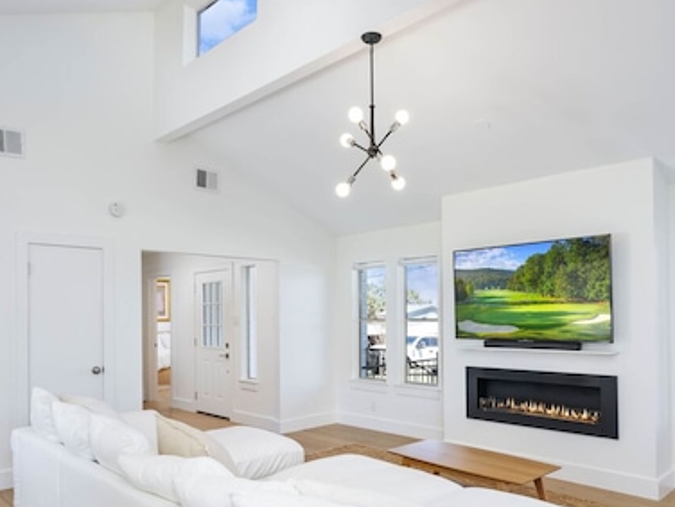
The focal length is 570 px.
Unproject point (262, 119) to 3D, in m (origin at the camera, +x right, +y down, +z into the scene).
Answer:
(-0.66, -1.19, 5.37)

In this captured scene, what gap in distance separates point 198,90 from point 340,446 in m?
3.65

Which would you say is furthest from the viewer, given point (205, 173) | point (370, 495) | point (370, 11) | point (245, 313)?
point (245, 313)

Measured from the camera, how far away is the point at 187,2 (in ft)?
17.1

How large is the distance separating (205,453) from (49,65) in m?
3.96

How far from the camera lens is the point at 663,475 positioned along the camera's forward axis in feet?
13.6

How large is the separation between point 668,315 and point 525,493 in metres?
1.83

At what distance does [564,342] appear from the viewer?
4562 mm

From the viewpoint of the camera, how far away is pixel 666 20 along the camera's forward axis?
3.22 meters

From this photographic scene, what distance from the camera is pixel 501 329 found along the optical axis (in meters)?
4.97

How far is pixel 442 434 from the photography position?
581 cm

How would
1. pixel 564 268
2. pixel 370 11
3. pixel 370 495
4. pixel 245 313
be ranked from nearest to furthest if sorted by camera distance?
pixel 370 495 < pixel 370 11 < pixel 564 268 < pixel 245 313

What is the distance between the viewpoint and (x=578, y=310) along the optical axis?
447cm

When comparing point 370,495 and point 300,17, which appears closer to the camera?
point 370,495

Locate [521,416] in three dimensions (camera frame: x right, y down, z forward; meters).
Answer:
(1.62, 1.44, 4.87)

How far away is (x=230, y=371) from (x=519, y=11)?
18.1 ft

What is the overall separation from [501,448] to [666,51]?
3.39m

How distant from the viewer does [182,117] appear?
17.5 ft

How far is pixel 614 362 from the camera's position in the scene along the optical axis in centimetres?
434

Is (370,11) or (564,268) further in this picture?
(564,268)

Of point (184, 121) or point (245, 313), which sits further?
point (245, 313)

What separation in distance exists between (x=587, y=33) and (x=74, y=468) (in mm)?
3639

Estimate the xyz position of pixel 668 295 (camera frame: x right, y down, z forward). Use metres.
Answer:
(2.66, 0.35, 4.48)
